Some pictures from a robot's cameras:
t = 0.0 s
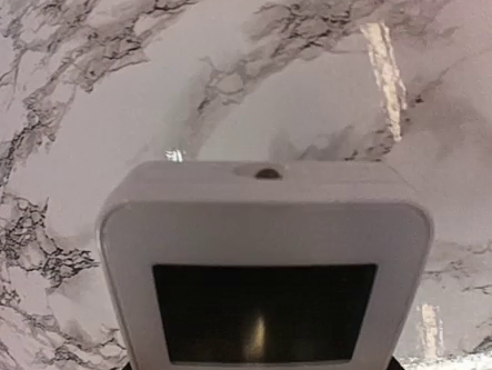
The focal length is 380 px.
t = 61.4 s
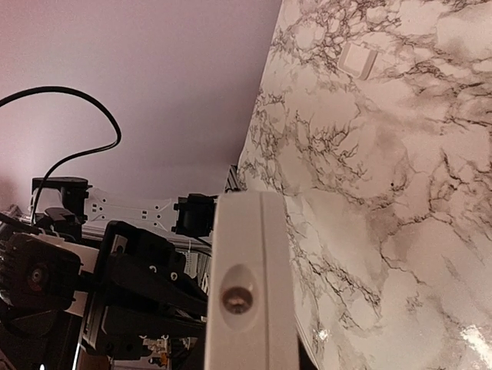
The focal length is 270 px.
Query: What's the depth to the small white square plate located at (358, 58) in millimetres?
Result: 256 millimetres
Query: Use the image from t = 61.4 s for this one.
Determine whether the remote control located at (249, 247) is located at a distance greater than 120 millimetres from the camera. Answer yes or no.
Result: no
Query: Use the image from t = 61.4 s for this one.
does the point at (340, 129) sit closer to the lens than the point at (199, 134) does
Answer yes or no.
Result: yes
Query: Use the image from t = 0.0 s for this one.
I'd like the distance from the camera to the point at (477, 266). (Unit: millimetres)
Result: 125 millimetres
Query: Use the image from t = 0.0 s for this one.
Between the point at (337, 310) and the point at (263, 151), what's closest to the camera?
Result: the point at (337, 310)
